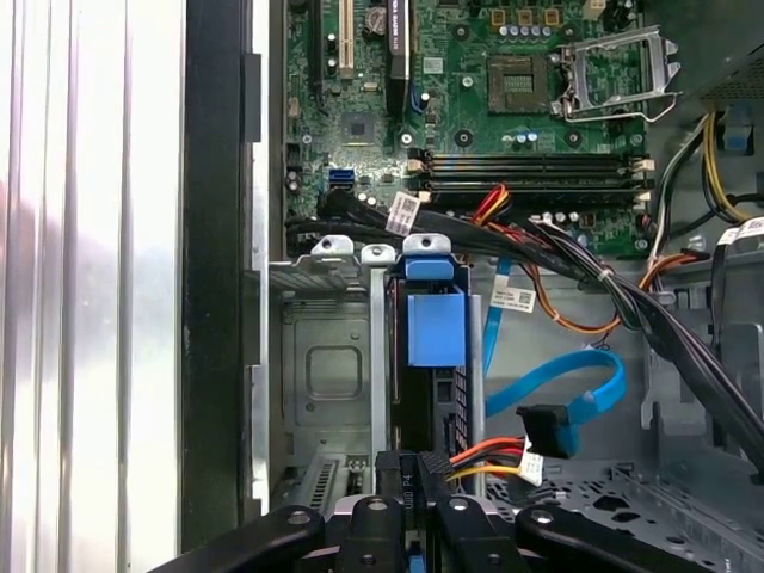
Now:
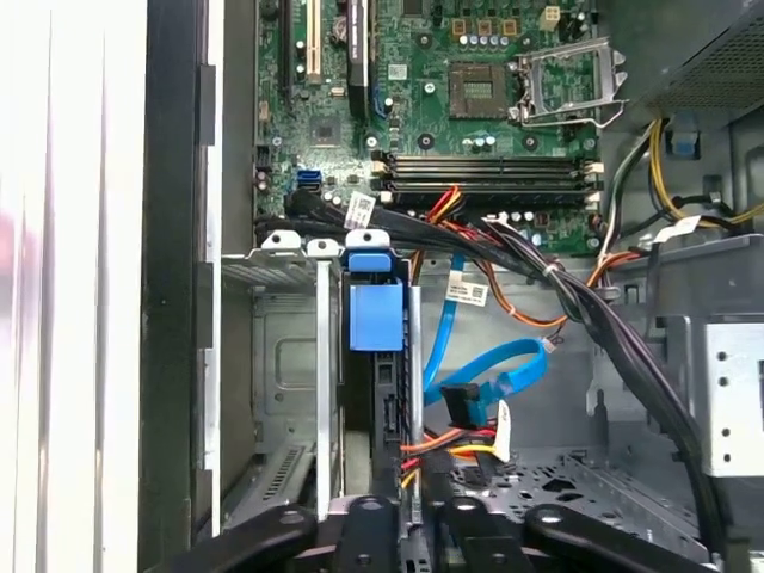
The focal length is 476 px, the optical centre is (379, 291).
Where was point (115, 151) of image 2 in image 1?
[137, 150]
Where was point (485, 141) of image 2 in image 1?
[526, 137]
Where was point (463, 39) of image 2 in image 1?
[503, 30]
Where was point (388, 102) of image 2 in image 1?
[425, 96]
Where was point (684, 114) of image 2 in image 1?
[738, 106]
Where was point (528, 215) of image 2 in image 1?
[573, 215]
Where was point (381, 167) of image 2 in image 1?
[418, 166]
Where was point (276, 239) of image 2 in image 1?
[326, 244]
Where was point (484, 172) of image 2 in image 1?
[526, 170]
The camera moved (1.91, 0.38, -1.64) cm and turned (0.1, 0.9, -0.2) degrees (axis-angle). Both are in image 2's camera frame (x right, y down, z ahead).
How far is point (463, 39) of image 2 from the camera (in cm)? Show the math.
Match in image 1: (503, 30)
Lens distortion: small
Without the rotation = (503, 30) rotated by (-0.1, -0.9, 0.2) degrees = (496, 33)
Parallax in x = 496 - 463 = 33 px
Pixels from centre = 496 - 379 = 117 px
Depth = (focal length · move right - pixels from centre · move ahead) / parallax = (476 · 1.91 - 117 · (-1.64)) / 33 = (909.16 - (-191.88)) / 33 = 1101.04 / 33 = 33.4 cm
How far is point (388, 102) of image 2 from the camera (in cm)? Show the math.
Match in image 1: (425, 96)
Lens distortion: small
Without the rotation = (425, 96) rotated by (-0.1, -0.9, 0.2) degrees = (418, 97)
Parallax in x = 418 - 388 = 30 px
Pixels from centre = 418 - 379 = 39 px
Depth = (focal length · move right - pixels from centre · move ahead) / parallax = (476 · 1.91 - 39 · (-1.64)) / 30 = (909.16 - (-63.96)) / 30 = 973.12 / 30 = 32.4 cm
